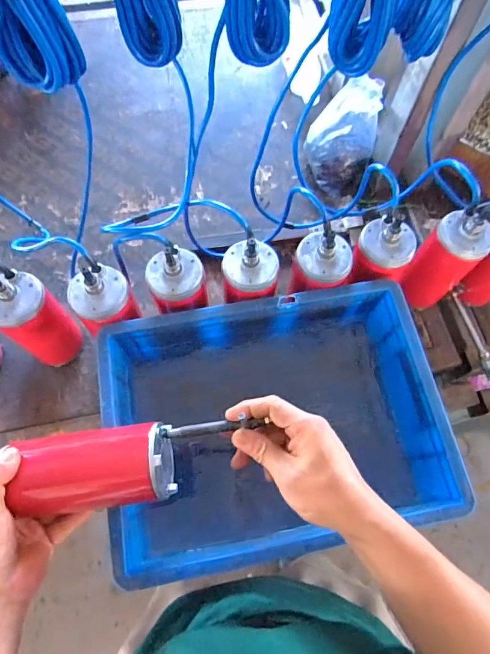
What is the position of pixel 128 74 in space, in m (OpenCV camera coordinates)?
(-0.253, -0.548, 0.892)

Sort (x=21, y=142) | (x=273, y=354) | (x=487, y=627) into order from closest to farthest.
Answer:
(x=487, y=627), (x=273, y=354), (x=21, y=142)

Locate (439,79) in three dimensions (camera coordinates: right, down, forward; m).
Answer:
(0.262, -0.334, 0.554)

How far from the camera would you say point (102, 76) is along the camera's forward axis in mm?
884

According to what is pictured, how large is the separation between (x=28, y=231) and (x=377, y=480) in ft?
2.31

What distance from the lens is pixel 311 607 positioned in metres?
0.42

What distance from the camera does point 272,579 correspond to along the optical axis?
48.9cm

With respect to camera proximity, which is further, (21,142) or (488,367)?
(21,142)

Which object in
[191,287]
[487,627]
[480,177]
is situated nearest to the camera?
[487,627]

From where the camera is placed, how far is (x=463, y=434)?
1385mm

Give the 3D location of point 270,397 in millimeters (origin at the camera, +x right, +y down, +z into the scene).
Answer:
(25, 68, 394)

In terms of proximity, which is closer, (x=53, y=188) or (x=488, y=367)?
(x=488, y=367)

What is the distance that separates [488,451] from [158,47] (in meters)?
1.43

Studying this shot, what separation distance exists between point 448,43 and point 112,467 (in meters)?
0.66

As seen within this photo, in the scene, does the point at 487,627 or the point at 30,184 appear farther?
the point at 30,184

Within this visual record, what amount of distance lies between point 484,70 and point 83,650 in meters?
1.56

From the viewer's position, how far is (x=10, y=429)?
0.61 meters

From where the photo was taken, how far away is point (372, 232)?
0.55 metres

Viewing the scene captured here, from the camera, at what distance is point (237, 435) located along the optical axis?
1.290ft

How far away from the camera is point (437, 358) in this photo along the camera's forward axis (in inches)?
26.36

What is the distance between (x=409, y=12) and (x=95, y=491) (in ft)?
2.00

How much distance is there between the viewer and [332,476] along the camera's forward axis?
358mm

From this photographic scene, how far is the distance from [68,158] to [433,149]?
65.3 cm
